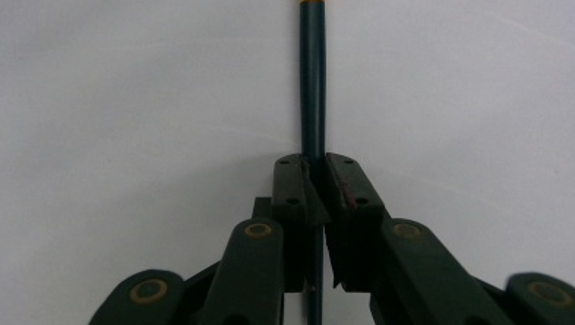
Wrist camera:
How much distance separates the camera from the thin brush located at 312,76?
Around 95 mm.
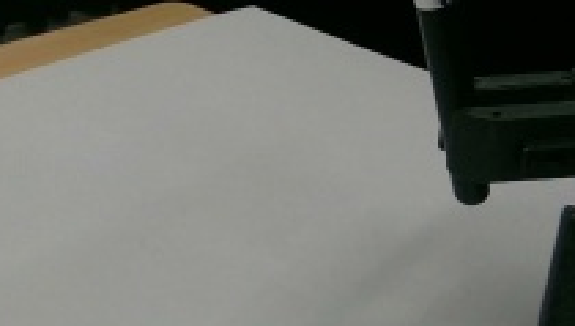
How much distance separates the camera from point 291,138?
Around 391 mm.
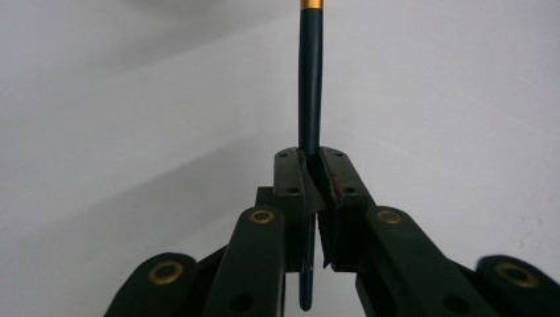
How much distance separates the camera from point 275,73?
Around 160 mm.
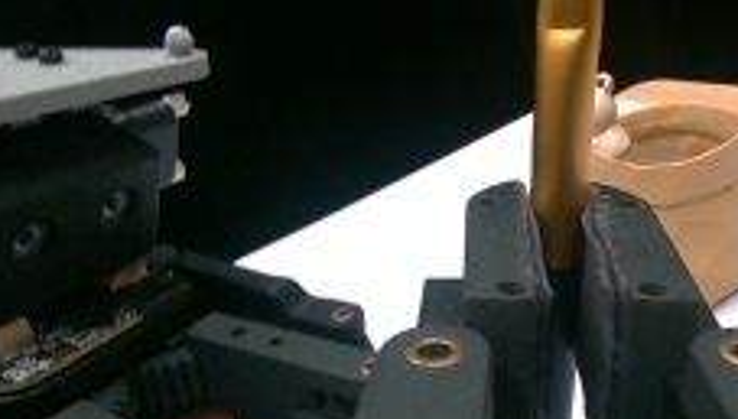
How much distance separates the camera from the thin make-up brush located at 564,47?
Around 87 mm.
